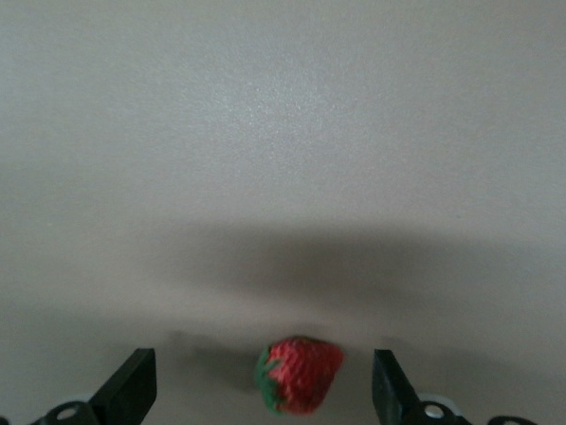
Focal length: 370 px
(1) How far do you reckon the spot at (101, 280) is from the spot at (234, 70)? Report lengths in inches.
Solution: 5 inches.
(2) distance from camera to the spot at (387, 207)? Report lengths in inches.
Solution: 6 inches.
(3) Distance from camera to the spot at (477, 182): does it exceed 10 inches?
Solution: No.
(4) I want to know how far the spot at (101, 280) is from the camera. Report lengths in inches.
Solution: 7 inches.
(5) What's the z-distance of the spot at (234, 70) from the camera? Report lengths in inches.
Solution: 6 inches.
(6) Can you tell how far the spot at (186, 178) is from the camera? Report lengths in inches.
Solution: 7 inches.
(7) How far off is the spot at (24, 416) from whoever took this picture? Report lengths in inches.
Solution: 7 inches.
(8) What depth would a depth sensor at the camera report for the spot at (255, 227)? Report lengths in inches.
Solution: 7 inches.
